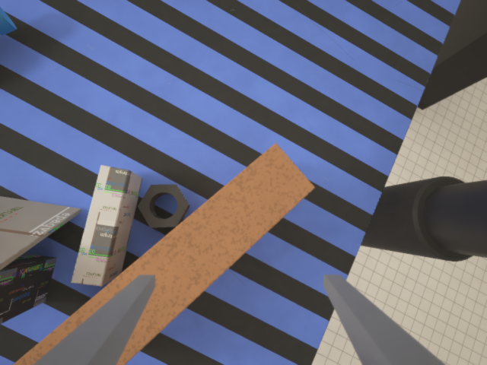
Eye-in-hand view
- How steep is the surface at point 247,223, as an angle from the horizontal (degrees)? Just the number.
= 0
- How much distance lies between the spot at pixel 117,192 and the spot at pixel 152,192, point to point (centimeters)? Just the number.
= 3.2
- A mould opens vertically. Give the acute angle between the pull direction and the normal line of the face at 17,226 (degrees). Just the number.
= 65
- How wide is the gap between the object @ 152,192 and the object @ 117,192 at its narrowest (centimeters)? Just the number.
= 0.7
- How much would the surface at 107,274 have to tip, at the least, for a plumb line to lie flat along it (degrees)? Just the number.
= 1
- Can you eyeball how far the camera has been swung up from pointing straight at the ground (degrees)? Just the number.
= 11
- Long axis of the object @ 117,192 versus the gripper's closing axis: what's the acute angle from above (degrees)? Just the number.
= 81
